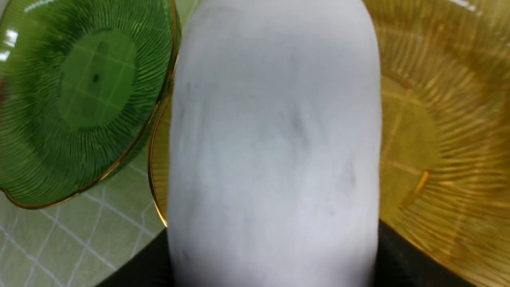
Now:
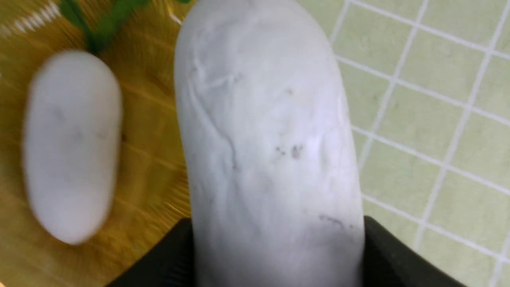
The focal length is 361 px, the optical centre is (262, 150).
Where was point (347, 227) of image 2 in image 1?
moved
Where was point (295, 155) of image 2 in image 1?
moved
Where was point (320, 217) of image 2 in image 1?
moved
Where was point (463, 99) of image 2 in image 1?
out of view
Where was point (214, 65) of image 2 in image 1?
moved
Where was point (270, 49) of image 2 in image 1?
out of view
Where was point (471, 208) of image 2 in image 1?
out of view
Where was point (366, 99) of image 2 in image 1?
out of view
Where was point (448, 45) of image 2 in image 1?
out of view
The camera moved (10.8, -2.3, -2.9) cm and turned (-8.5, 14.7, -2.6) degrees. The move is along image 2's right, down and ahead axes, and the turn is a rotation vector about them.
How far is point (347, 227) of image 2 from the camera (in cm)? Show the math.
In image 1: it moved, so can't triangulate
Depth by eye ≈ 9.6 cm
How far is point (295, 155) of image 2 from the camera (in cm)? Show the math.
In image 1: it moved, so can't triangulate
Depth by eye ≈ 9.1 cm
